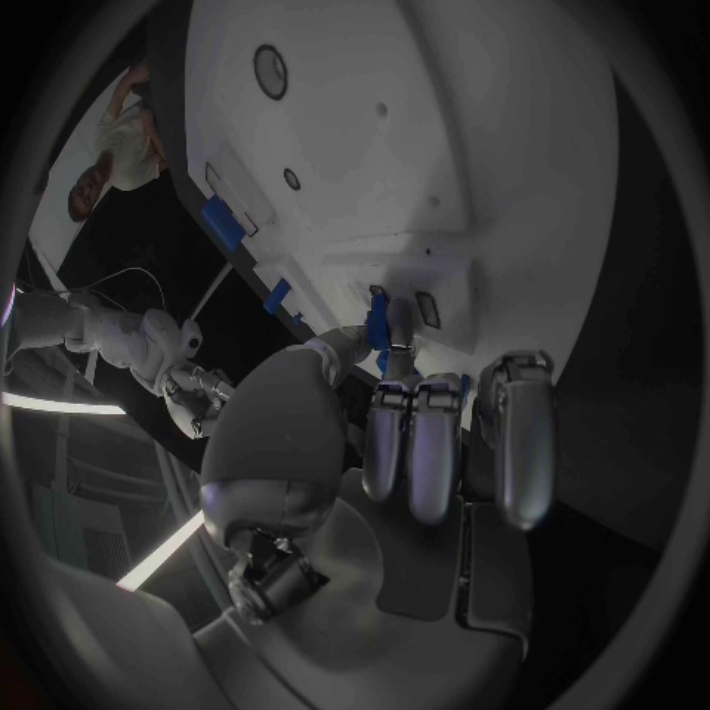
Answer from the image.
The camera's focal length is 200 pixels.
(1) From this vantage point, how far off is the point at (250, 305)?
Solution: Around 114.2 cm.
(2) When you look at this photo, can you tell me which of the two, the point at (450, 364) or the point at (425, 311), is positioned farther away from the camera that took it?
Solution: The point at (450, 364).
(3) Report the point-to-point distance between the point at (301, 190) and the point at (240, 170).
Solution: Close to 8.1 cm.
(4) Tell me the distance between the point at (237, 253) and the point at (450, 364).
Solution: Best guess: 45.0 cm.
